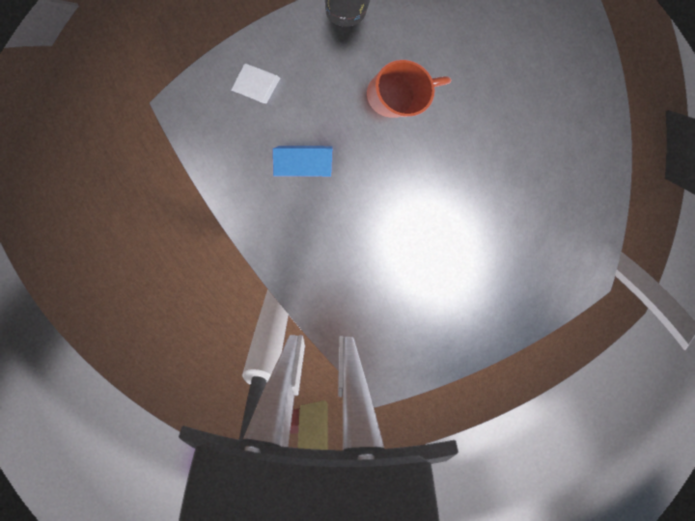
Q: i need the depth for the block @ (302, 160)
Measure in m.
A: That's 0.298 meters.
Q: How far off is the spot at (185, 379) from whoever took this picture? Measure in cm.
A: I'd estimate 197.6 centimeters.
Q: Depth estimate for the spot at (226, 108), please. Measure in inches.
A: It's roughly 11.0 inches from the lens.
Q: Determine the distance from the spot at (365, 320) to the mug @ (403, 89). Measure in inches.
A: Around 16.3 inches, point to point.
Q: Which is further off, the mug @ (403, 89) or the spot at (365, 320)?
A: The spot at (365, 320) is the farther one.
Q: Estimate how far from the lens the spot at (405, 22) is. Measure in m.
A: Maybe 0.227 meters.
